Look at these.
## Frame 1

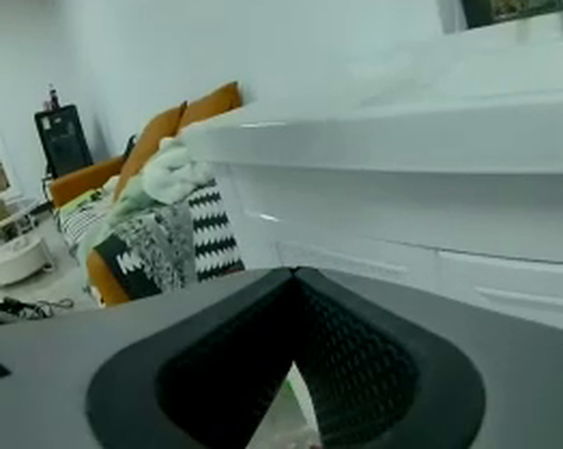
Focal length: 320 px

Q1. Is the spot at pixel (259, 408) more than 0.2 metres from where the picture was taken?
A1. nope

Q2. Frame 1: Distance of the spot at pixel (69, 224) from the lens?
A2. 1.6 metres

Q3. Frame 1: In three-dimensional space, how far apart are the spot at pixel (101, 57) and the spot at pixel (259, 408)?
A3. 2.8 metres

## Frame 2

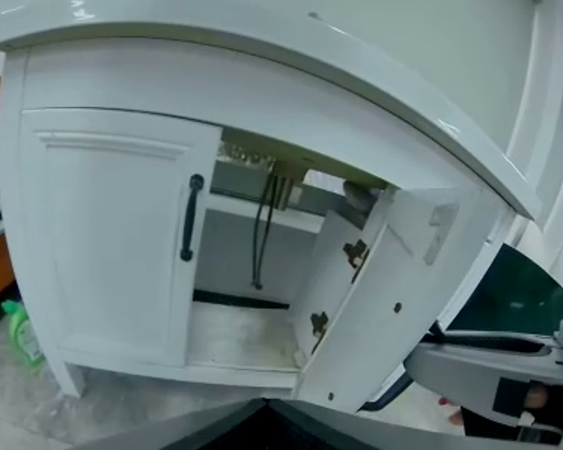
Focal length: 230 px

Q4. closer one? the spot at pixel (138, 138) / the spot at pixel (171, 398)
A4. the spot at pixel (138, 138)

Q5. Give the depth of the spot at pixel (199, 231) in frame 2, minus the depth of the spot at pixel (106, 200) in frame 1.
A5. -1.4 metres

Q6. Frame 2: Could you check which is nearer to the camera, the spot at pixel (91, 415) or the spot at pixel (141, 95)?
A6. the spot at pixel (141, 95)

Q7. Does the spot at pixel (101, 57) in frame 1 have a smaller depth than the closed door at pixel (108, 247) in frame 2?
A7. nope

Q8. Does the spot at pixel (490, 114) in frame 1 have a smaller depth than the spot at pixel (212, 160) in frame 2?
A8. yep

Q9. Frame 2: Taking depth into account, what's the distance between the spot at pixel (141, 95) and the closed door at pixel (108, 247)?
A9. 0.2 metres

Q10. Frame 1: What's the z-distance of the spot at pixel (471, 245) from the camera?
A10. 0.3 metres

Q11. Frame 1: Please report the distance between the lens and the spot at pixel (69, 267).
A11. 2.1 metres

